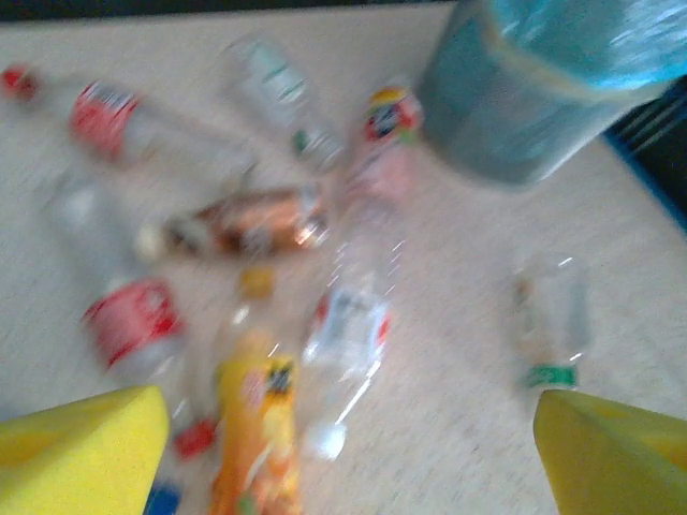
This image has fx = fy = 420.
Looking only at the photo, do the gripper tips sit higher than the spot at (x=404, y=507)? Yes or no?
yes
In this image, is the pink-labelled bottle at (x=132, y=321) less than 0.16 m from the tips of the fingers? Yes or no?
no
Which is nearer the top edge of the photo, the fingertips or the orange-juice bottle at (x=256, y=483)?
the fingertips
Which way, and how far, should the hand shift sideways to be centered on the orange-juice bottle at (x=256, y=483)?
left 6 cm
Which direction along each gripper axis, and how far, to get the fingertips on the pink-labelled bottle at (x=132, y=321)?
left 15 cm, down 10 cm, forward 17 cm
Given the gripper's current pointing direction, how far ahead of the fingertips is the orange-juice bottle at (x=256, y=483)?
10 cm
